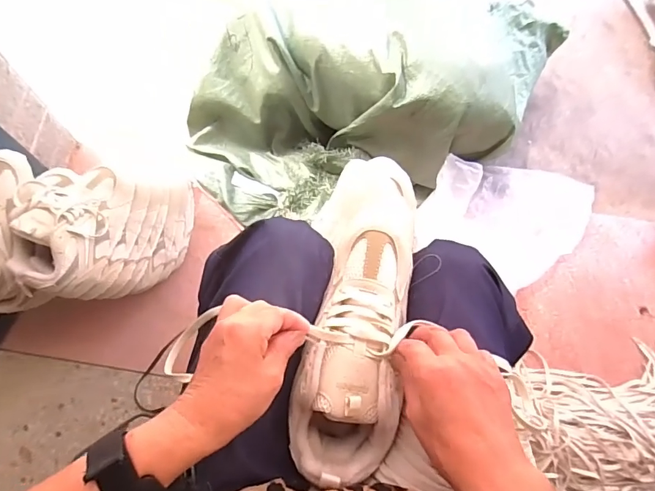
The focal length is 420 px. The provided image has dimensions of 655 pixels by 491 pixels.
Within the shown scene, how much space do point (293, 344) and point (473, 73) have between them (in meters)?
0.613

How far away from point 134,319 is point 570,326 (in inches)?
35.04

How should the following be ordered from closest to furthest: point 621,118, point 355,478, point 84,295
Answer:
1. point 355,478
2. point 84,295
3. point 621,118

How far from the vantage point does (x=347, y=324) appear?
0.363 meters

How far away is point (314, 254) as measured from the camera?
1.347 feet

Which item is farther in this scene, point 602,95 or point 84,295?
point 602,95

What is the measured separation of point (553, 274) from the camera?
0.929 meters

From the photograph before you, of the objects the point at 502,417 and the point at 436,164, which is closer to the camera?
the point at 502,417

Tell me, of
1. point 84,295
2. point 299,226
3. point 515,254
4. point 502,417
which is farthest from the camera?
point 515,254

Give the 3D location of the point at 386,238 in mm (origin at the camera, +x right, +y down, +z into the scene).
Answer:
(55, -7, 399)

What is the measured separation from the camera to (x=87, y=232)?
602 mm

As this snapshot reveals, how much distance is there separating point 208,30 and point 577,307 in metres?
1.178

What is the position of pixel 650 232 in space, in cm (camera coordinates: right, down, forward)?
(73.3, -3.1, 99.0)

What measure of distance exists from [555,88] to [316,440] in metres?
1.167

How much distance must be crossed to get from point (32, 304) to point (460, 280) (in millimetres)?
666

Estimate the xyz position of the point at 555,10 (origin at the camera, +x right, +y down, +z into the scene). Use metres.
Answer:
(0.652, -0.674, 1.219)

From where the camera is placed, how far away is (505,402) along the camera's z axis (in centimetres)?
31.1

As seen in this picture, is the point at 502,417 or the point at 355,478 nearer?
the point at 502,417

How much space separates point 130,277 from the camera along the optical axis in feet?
2.246

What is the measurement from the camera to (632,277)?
955 mm

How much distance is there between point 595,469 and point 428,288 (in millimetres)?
638

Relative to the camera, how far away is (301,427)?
1.202ft

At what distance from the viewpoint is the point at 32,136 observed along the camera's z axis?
0.794m
